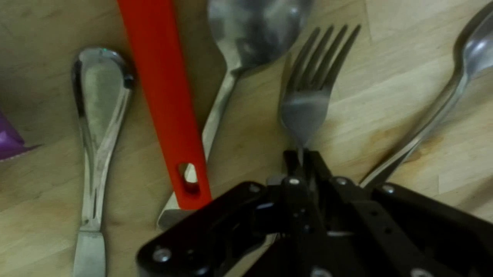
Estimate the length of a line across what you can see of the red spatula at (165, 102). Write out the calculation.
True size ≈ 2.0 cm
Endpoints: (148, 107), (191, 95)
Size in the image = √((191 − 148)² + (107 − 95)²) = 45 px
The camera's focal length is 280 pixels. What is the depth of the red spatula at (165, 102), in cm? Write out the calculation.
Depth = focal length × true size / size in the image = 280 × 2.0 / 45 = 12.4 cm
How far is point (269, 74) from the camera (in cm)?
14.0
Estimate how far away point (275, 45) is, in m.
0.123
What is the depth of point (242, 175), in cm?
17.6
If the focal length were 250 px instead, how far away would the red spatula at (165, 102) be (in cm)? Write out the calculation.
Depth = focal length × true size / size in the image = 250 × 2.0 / 45 = 11.1 cm
